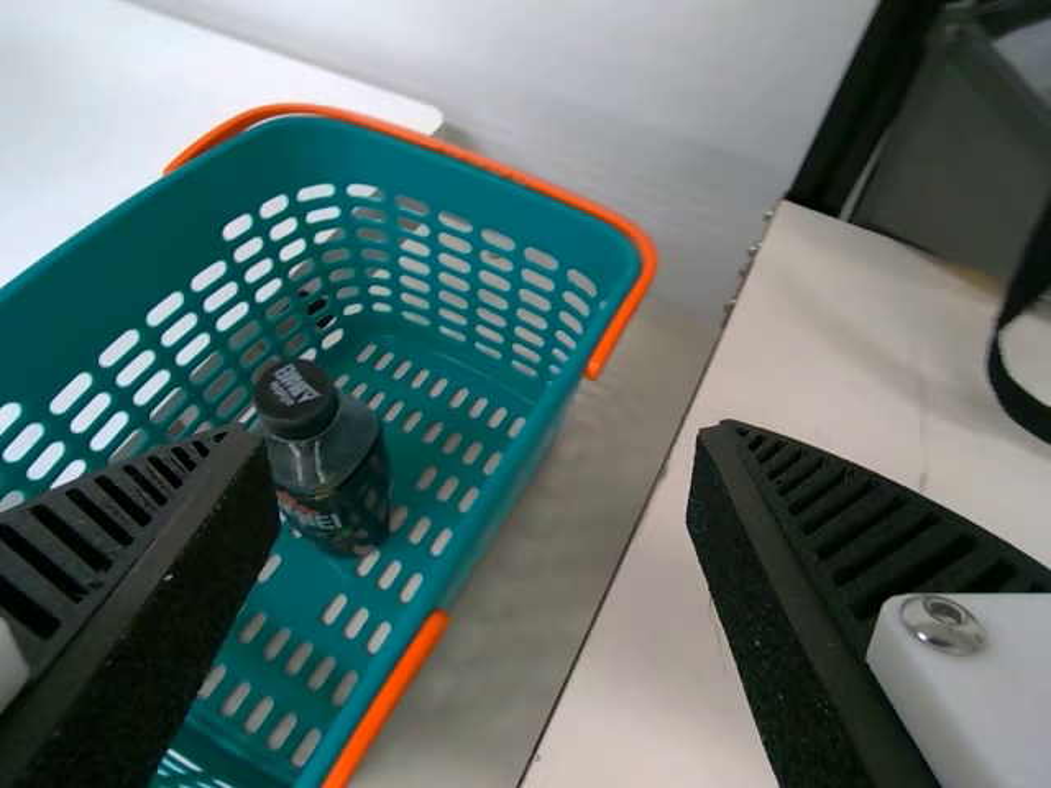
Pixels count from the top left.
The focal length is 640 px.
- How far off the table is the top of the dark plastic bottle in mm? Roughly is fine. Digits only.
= 28
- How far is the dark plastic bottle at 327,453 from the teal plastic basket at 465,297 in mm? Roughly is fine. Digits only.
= 190
